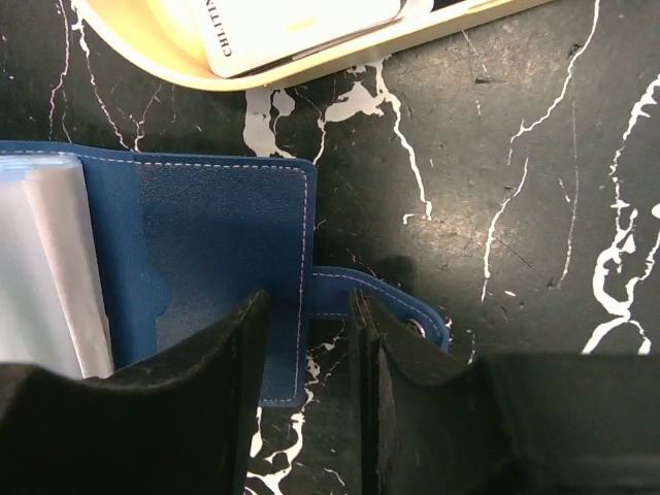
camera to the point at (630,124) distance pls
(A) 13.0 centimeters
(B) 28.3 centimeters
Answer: A
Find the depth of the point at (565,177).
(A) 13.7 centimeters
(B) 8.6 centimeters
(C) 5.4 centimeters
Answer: A
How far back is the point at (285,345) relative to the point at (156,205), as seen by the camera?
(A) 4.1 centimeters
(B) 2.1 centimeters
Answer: B
